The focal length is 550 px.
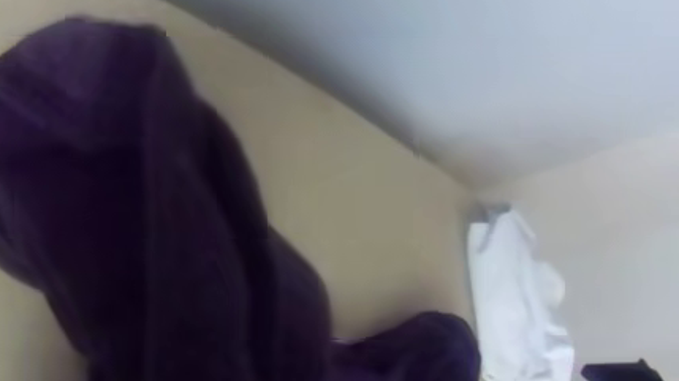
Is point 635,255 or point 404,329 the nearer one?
point 404,329

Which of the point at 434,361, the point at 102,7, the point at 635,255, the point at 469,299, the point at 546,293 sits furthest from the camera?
the point at 635,255

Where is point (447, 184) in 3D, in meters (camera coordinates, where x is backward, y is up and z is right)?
(-0.720, 0.011, 0.144)

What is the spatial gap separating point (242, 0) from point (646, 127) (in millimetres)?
917

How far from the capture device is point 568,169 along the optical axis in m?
1.24

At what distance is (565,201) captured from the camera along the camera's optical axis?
1.40 meters

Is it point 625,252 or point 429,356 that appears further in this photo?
point 625,252

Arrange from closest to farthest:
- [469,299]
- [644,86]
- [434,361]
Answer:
[434,361]
[469,299]
[644,86]

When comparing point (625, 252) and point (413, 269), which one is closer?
point (413, 269)

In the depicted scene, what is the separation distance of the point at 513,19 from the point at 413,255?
39.7 centimetres

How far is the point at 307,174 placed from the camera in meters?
0.43

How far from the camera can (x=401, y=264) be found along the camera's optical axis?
52.0 cm

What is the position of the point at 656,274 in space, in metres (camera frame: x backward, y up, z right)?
(-1.797, -0.259, 1.210)

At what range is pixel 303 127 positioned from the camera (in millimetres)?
453

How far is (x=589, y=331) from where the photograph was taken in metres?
1.88

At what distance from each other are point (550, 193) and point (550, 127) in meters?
0.32

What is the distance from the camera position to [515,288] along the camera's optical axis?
2.160ft

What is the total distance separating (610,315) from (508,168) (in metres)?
1.02

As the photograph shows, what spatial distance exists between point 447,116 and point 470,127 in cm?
7.3

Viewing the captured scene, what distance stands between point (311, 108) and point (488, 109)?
0.57 metres

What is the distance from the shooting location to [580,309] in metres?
1.92

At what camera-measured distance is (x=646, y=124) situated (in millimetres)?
1063

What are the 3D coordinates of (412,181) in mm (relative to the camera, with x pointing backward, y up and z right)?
(-614, 12, 82)
